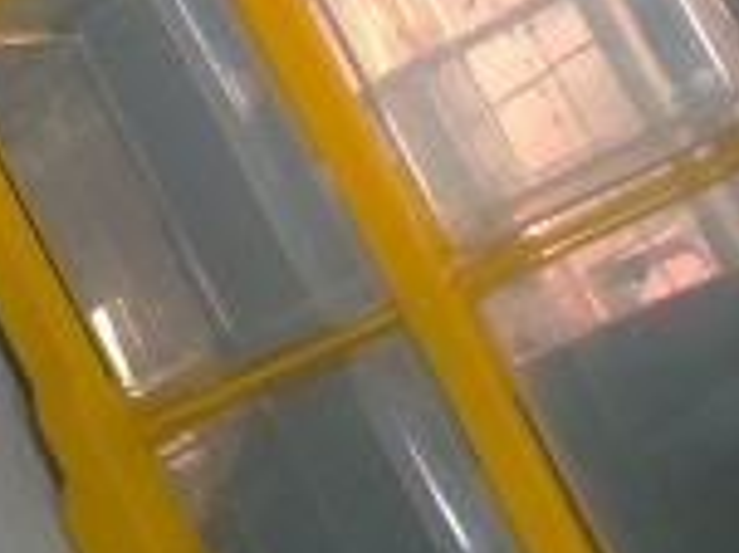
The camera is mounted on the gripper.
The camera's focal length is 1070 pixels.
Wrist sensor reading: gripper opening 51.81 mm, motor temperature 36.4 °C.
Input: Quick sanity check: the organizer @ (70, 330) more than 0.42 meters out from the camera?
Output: No.
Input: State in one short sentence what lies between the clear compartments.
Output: Yellow bars of the frame lie between the clear compartments.
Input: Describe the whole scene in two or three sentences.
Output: A tilted, blurry close-up shows a yellow frame dividing several clear plastic compartments. The compartments look mostly empty, with dark grey areas visible through them. Bright, pinkish reflections show on the plastic toward the upper right.
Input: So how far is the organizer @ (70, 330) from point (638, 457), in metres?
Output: 0.142 meters.
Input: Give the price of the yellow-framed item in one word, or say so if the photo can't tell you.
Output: Unknown
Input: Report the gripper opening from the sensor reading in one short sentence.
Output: The gripper opening is 51.81 mm.
